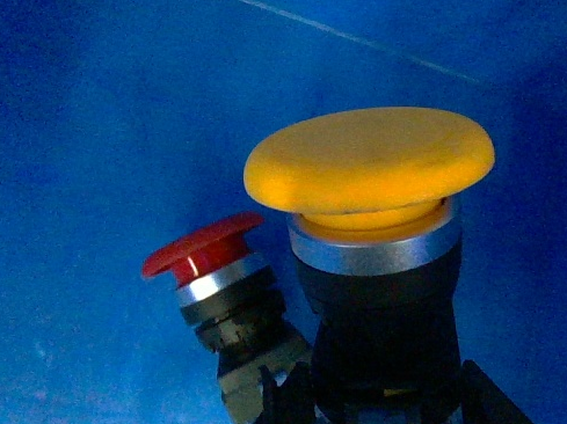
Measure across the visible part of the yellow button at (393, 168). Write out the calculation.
Physical span ≈ 4.0 cm
Opposite edges: (245, 168), (491, 168)
Span in pixels = 491 − 245 = 246 px
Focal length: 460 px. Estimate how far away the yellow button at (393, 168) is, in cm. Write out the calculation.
Depth = focal length × physical span / span in pixels = 460 × 4.0 / 246 = 7.5 cm
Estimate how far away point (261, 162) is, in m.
0.076
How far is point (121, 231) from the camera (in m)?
0.176
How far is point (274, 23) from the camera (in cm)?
19.9
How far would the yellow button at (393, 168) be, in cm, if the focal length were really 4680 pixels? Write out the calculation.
Depth = focal length × physical span / span in pixels = 4680 × 4.0 / 246 = 76.1 cm
